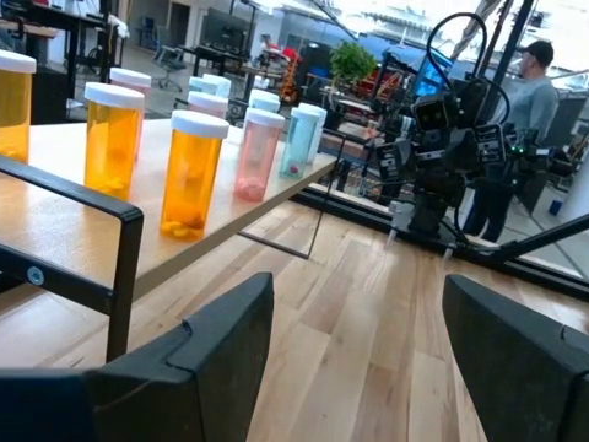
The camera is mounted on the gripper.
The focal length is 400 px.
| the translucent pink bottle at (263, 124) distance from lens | 26 centimetres. |
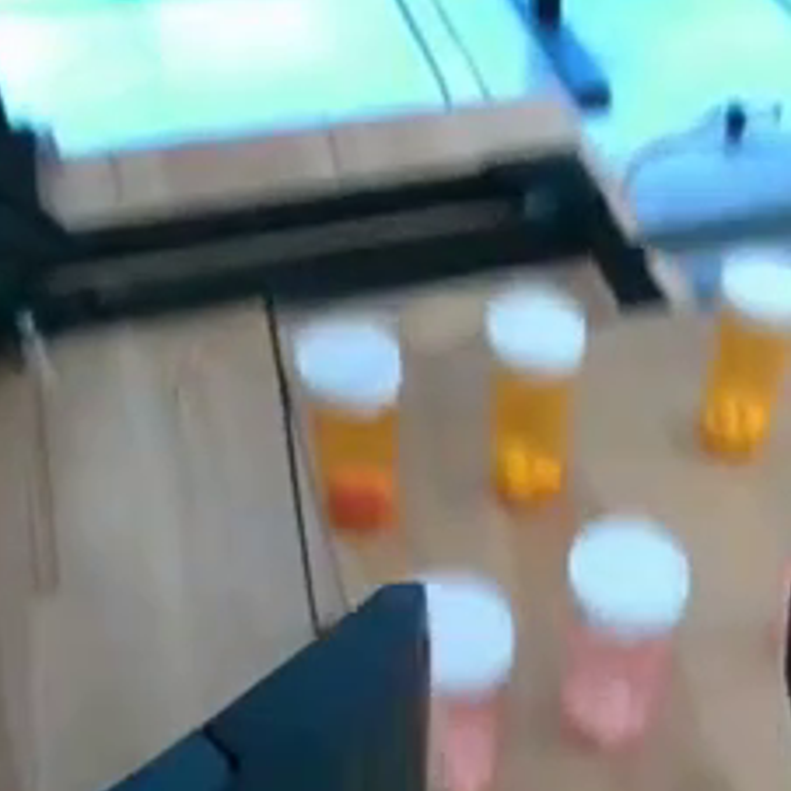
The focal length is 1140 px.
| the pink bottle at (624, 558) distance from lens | 25 centimetres. |
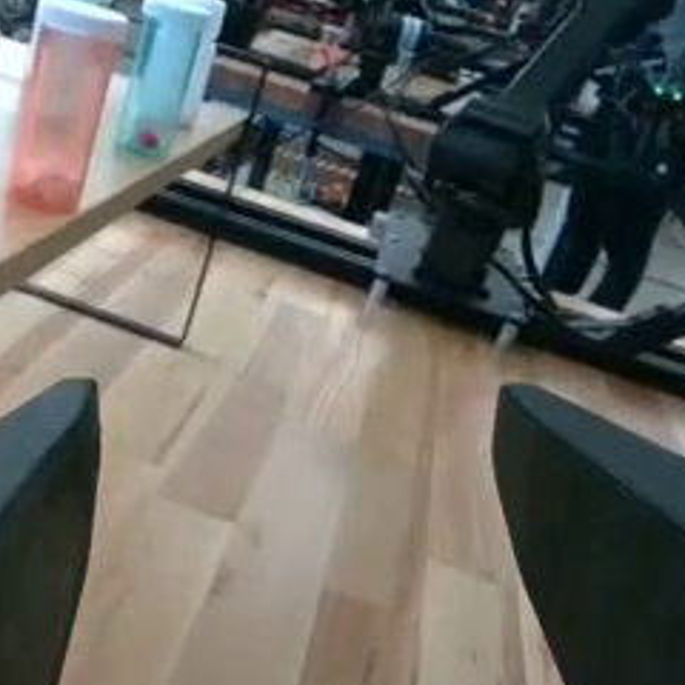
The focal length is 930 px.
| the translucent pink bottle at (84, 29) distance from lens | 26 centimetres. |
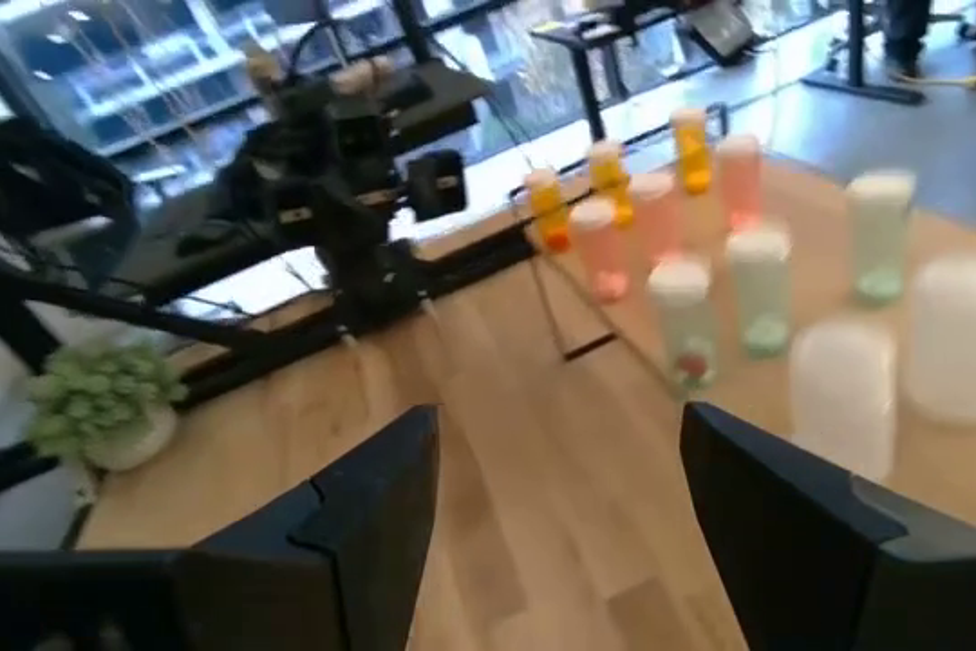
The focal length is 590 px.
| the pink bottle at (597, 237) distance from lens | 34 centimetres. |
